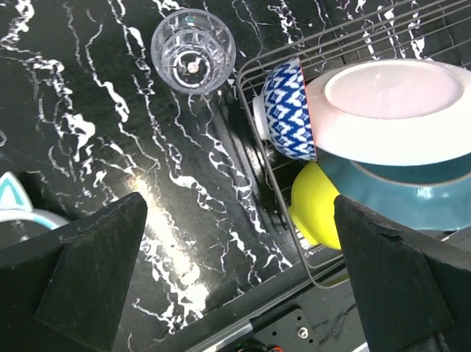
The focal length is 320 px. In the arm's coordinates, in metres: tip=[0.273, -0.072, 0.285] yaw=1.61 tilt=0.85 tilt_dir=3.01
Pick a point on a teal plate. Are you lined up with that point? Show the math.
Teal plate: pixel (454, 194)
Where the gripper would land if lowered vertically: (203, 164)
Offset right in the image ≈ 0.211 m
Offset up in the image ≈ -0.017 m
Image right, in the arm's axes = (cos(yaw), sin(yaw)) = (cos(1.61), sin(1.61)) = (-0.039, 0.999)
Image up, in the arm's axes = (-sin(yaw), cos(yaw)) = (-0.999, -0.039)
Move = offset right × image right + offset up × image up = 0.211 × (-0.039, 0.999) + (-0.017) × (-0.999, -0.039) = (0.009, 0.211) m
Target = tip + move = (0.273, -0.072) + (0.009, 0.211) = (0.282, 0.139) m
Length of the move = √(0.009² + 0.211²) = 0.211 m
Lined up (within 0.02 m)? 0.211 ≥ 0.02, so no
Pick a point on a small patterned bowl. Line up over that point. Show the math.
Small patterned bowl: pixel (281, 116)
Where the gripper would land if lowered vertically: (203, 164)
Offset right in the image ≈ 0.067 m
Offset up in the image ≈ 0.053 m
Image right, in the arm's axes = (cos(yaw), sin(yaw)) = (cos(1.61), sin(1.61)) = (-0.039, 0.999)
Image up, in the arm's axes = (-sin(yaw), cos(yaw)) = (-0.999, -0.039)
Move = offset right × image right + offset up × image up = 0.067 × (-0.039, 0.999) + 0.053 × (-0.999, -0.039) = (-0.056, 0.065) m
Target = tip + move = (0.273, -0.072) + (-0.056, 0.065) = (0.217, -0.007) m
Length of the move = √((-0.056)² + 0.065²) = 0.086 m
Already lined up (within 0.02 m)? 0.086 ≥ 0.02, so no
